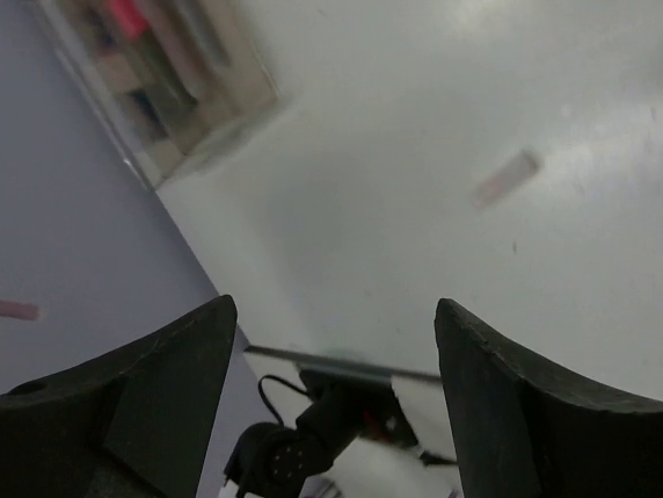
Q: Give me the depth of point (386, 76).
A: around 0.26 meters
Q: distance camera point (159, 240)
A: around 0.73 meters
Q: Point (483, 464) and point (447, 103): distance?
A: around 0.19 meters
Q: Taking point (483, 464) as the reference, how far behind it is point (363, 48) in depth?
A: around 0.17 meters
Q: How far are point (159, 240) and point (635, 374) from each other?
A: around 0.66 meters
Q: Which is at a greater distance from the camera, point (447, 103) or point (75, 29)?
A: point (75, 29)
